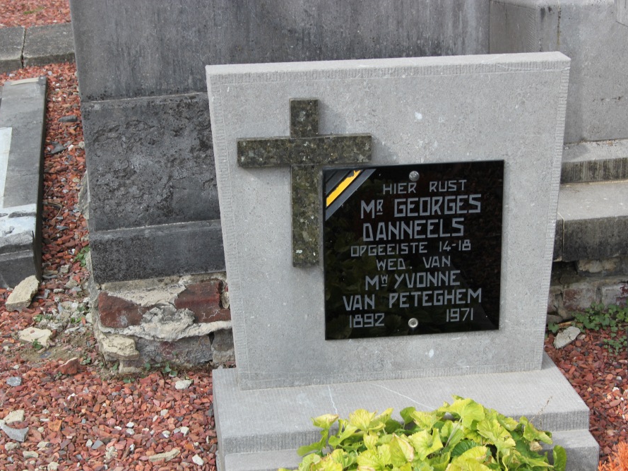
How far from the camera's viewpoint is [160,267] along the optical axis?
3.59 metres

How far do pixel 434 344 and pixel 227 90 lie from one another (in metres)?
1.23

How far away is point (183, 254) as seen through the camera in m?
3.59

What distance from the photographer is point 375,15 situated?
137 inches

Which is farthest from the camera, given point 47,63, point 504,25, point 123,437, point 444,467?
point 47,63

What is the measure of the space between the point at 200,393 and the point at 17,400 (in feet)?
2.51

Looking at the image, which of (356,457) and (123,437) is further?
(123,437)

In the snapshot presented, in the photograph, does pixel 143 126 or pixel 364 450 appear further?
pixel 143 126

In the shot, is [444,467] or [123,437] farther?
[123,437]

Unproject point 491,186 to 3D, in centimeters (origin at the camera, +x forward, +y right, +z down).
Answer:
(276, 62, -17)

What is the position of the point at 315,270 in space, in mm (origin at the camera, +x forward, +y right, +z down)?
(2836, 5, 124)

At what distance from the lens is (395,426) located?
8.74 ft

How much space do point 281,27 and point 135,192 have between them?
0.97 meters

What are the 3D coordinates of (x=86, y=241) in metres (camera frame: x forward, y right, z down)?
(4.56, -1.31, 0.04)

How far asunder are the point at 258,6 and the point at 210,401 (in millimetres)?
1707

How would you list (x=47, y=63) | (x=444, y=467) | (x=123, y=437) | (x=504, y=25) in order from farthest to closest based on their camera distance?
(x=47, y=63) → (x=504, y=25) → (x=123, y=437) → (x=444, y=467)

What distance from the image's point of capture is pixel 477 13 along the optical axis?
3.55m

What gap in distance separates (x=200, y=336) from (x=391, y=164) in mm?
1399

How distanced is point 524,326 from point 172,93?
177cm

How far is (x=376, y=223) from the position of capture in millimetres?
2769

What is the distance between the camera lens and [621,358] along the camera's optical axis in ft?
11.8

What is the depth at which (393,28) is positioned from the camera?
11.5 ft

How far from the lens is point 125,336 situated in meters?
3.56
